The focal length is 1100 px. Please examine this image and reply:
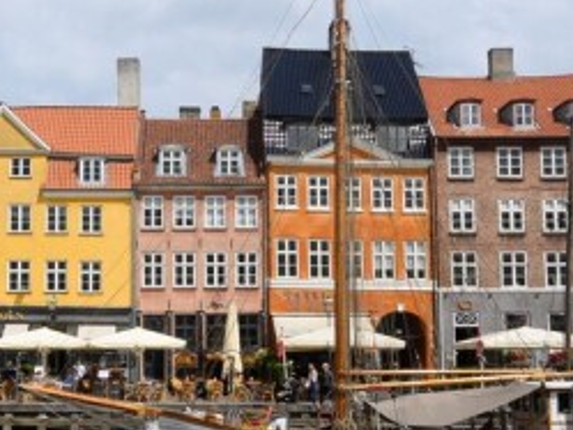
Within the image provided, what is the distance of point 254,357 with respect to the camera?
138 ft

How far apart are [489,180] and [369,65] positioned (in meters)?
7.93

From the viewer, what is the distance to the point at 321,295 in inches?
1834

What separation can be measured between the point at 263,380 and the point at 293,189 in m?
10.6

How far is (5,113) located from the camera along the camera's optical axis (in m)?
47.4

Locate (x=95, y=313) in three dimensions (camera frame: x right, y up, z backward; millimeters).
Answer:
(-8063, -4177, -45919)

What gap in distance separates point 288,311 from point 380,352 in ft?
14.9

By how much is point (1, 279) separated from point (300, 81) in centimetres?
1606

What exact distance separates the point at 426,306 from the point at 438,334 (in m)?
1.26

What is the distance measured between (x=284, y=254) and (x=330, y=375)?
1037 cm

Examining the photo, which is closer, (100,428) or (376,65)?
(100,428)

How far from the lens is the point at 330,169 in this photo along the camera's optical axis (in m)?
48.0

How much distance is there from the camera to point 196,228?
47114mm

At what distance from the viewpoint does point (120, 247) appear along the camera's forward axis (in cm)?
4674

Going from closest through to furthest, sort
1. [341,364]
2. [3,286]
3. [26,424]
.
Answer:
[341,364], [26,424], [3,286]

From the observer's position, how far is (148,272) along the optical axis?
153 feet

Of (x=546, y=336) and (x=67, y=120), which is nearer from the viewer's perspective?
(x=546, y=336)

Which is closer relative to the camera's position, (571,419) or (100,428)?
(571,419)

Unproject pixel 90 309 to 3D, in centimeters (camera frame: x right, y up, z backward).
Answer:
(-826, -398, -4594)

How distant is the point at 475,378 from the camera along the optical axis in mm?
26739

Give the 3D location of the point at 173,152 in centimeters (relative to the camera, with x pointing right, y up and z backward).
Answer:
(-494, 271, -4813)

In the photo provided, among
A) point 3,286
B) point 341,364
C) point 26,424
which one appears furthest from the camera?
point 3,286

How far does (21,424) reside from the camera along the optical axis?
3426 centimetres
